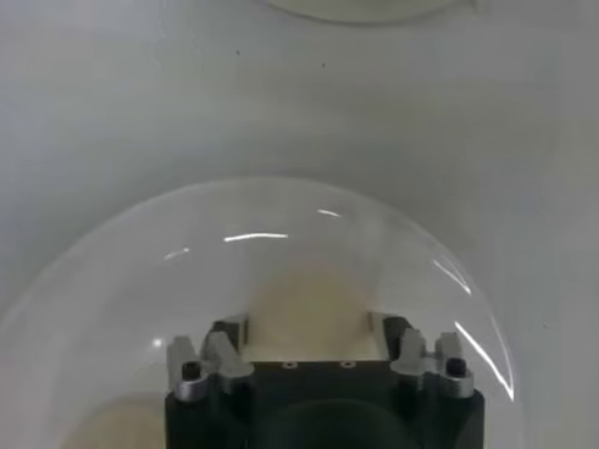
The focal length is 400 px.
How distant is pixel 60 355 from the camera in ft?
0.69

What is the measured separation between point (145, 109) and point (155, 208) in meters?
0.06

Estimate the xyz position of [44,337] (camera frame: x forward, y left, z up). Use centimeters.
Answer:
(21.0, 13.7, -6.1)

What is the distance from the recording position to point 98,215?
22.0 centimetres

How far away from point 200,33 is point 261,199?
0.335 feet

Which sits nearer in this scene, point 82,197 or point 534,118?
point 82,197

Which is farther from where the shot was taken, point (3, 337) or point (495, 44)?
point (495, 44)

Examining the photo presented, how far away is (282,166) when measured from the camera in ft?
0.79

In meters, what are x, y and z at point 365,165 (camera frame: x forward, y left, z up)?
(0.251, -0.041, 0.037)

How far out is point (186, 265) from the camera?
0.739 feet

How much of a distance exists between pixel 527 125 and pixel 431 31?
3.58 inches

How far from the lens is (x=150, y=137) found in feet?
0.74

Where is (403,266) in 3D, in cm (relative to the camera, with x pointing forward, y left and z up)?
(24.9, -6.4, -2.6)

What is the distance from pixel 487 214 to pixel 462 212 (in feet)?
0.06

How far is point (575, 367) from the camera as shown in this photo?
0.28 metres

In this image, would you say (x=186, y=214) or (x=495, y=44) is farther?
(x=495, y=44)

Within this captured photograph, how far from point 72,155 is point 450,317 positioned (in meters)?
0.24

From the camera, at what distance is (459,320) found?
25.6 cm

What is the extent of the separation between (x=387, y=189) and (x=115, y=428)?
0.685 ft

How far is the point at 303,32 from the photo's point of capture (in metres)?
0.24

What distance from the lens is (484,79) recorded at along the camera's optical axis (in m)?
0.27
